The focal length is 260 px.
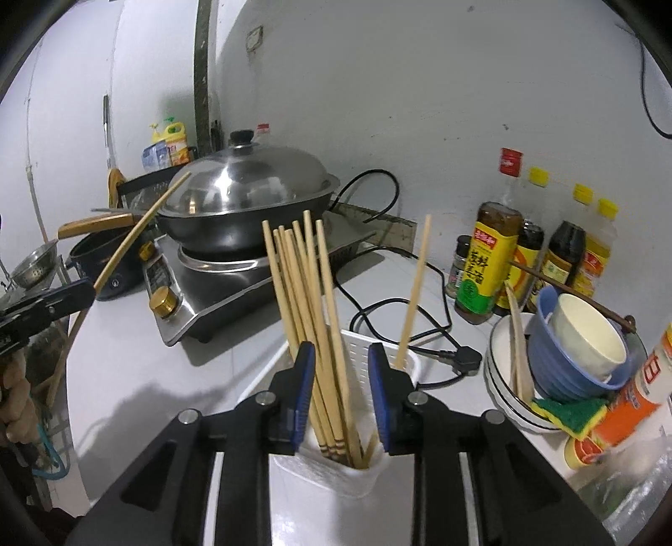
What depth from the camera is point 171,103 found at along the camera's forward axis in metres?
0.75

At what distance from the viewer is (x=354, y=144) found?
0.52 meters

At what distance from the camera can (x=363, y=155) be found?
521 millimetres

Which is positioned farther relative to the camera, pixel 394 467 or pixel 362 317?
pixel 362 317

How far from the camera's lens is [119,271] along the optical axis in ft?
1.31

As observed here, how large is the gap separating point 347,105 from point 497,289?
0.48 m

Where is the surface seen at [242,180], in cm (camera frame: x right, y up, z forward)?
(-13.1, 13.5, 31.1)

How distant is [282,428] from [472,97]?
1.623ft

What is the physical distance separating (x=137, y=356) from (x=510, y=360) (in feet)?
1.73

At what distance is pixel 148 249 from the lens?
400 mm

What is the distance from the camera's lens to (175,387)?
264mm

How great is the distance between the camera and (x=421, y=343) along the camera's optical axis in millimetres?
339

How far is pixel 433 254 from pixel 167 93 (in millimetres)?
1250

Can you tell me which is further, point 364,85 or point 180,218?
point 364,85

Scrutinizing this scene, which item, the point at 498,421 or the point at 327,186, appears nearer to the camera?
the point at 498,421

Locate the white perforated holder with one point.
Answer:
(361, 468)

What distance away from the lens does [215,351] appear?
1.060 ft

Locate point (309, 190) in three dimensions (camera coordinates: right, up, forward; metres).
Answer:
(-0.043, 0.129, 0.352)
